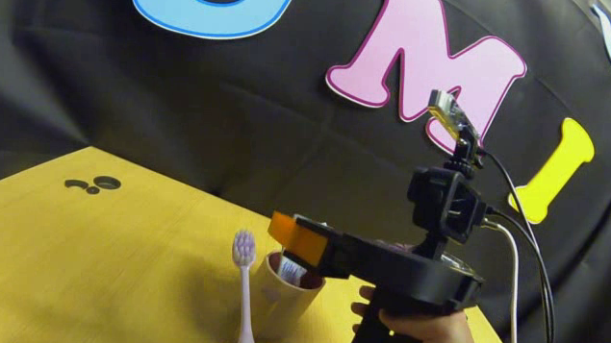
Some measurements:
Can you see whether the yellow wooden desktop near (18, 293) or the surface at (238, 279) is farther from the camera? The surface at (238, 279) is farther.
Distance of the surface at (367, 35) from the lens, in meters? I'd estimate 0.475 meters.
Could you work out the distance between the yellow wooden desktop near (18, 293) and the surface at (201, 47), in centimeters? Best guess: 49.2 centimeters.
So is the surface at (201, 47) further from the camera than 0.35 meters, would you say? yep
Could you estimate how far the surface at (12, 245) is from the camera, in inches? Depth: 9.1 inches.
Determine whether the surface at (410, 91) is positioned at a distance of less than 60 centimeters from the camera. yep
